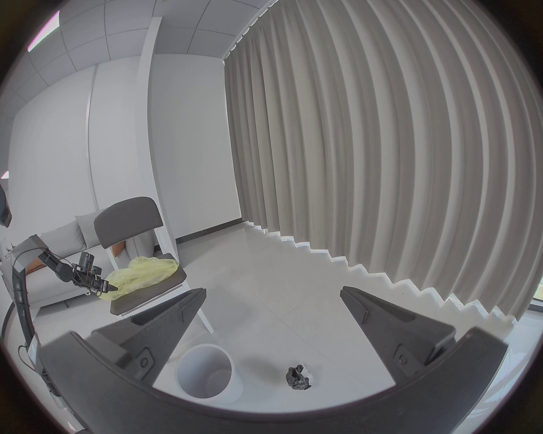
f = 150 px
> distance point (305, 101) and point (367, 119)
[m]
0.548 m
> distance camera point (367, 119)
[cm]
73.0 cm
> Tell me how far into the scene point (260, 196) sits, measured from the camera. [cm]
191.8 cm
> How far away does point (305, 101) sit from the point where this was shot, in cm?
100.6 cm
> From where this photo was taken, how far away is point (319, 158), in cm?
113.7 cm
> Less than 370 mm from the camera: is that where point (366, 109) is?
no
